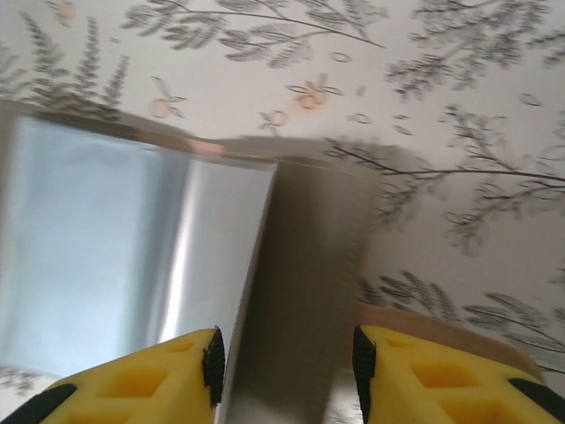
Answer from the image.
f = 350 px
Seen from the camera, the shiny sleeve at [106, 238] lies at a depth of thirteen centimetres.
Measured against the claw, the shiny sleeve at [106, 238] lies left.
